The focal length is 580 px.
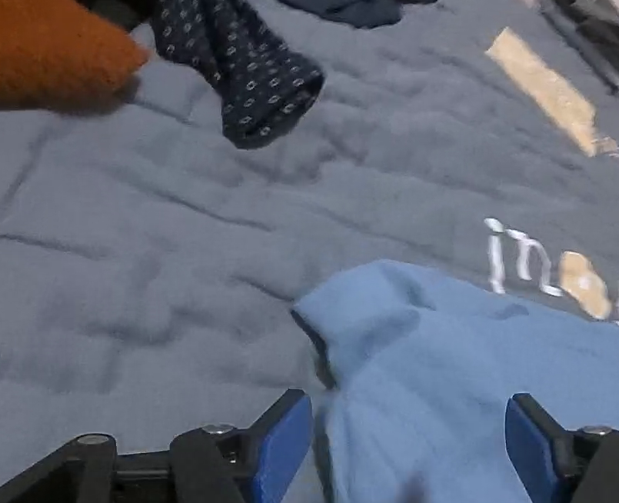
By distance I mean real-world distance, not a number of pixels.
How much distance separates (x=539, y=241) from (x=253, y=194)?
23.5cm

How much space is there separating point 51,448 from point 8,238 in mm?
84

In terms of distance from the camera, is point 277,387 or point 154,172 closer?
point 277,387

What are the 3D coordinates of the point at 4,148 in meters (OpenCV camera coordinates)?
(-0.136, -0.045, 0.225)

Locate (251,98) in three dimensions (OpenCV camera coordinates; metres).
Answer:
(-0.033, -0.082, 0.303)

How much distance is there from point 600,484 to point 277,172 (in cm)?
25.2

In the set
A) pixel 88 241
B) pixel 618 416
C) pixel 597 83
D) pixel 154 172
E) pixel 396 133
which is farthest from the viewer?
pixel 597 83

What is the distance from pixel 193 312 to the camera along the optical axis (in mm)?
228

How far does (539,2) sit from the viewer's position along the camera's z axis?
40.35 inches

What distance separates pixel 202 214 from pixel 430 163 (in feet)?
0.64

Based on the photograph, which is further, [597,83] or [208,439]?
[597,83]

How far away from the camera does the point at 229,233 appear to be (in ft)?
0.86

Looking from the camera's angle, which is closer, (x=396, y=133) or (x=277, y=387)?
(x=277, y=387)

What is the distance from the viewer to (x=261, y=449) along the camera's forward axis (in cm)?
10.6

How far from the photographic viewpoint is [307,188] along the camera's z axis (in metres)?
0.31

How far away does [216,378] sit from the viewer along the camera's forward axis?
215 mm

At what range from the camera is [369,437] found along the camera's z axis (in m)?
0.20

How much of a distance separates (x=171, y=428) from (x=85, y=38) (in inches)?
7.27

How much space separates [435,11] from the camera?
2.088 feet

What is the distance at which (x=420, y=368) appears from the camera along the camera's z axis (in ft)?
0.74

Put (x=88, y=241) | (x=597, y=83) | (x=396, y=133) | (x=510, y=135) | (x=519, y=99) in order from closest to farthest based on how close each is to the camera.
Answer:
(x=88, y=241) → (x=396, y=133) → (x=510, y=135) → (x=519, y=99) → (x=597, y=83)

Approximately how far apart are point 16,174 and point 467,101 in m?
0.41

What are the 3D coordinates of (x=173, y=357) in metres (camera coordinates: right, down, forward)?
(-0.052, 0.039, 0.212)
